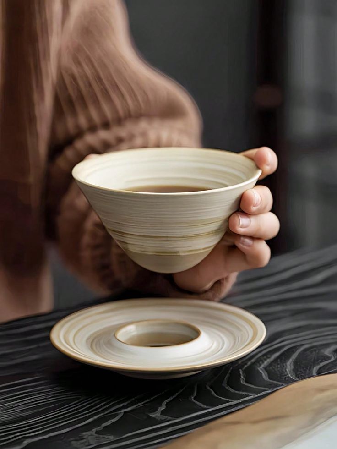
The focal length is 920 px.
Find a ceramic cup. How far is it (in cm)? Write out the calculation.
Pixel: (165, 213)
Edges: (89, 201), (255, 183)
Apparent size = √((255 - 89)² + (201 - 183)²) = 167 px
Actual size ≈ 9.1 cm
Depth = focal length × actual size / apparent size = 920 × 9.1 / 167 = 50.1 cm
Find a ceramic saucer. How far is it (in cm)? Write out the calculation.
Pixel: (158, 336)
Edges: (50, 338), (264, 334)
Apparent size = √((264 - 50)² + (338 - 334)²) = 214 px
Actual size ≈ 12.0 cm
Depth = focal length × actual size / apparent size = 920 × 12.0 / 214 = 51.6 cm
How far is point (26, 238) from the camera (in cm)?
57.5
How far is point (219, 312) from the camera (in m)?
0.537
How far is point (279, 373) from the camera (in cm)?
49.3
